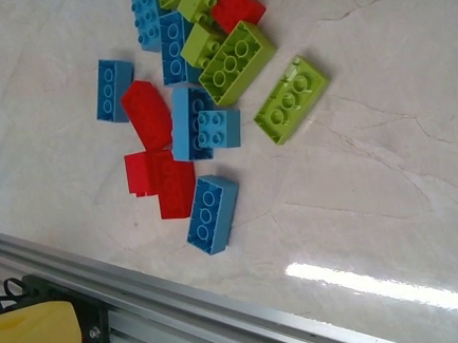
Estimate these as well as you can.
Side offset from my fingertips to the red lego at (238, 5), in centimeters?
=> left: 2.2
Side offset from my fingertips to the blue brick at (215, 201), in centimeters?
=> left: 4.3
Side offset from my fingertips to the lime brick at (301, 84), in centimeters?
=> right: 2.7
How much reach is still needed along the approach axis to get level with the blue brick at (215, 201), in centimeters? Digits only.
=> 23.9
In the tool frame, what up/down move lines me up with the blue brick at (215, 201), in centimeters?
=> down: 11.3
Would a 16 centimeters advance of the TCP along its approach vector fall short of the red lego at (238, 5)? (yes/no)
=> Yes
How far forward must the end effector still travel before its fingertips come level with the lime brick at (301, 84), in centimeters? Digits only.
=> 24.2
